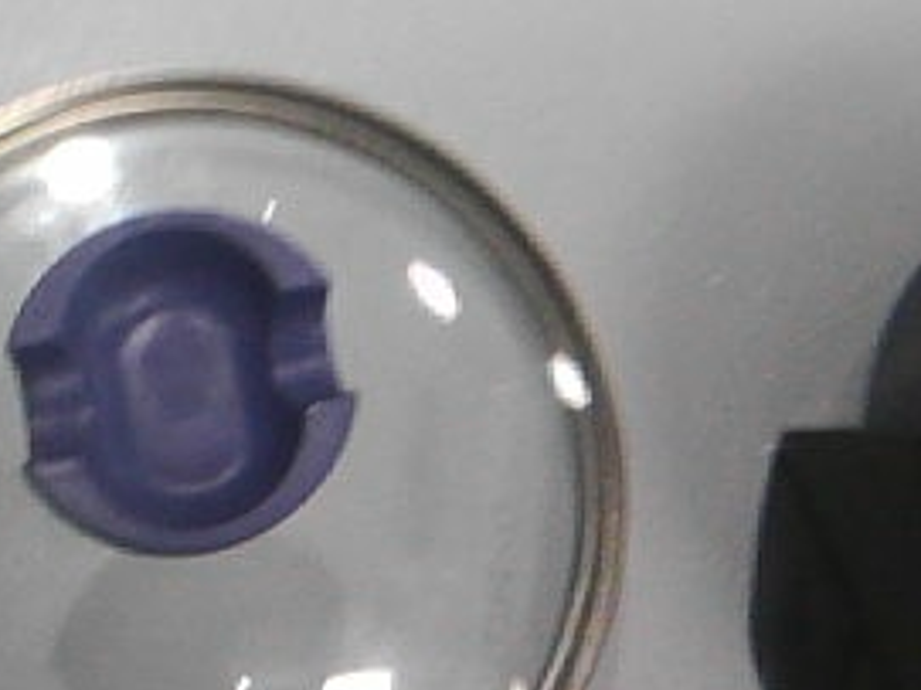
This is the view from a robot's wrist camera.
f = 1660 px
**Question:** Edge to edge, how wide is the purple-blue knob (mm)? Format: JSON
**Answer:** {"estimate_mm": 52}

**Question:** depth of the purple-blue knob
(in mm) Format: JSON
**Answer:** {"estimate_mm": 277}

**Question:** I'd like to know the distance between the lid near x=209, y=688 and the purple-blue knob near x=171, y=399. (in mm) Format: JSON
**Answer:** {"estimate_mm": 67}

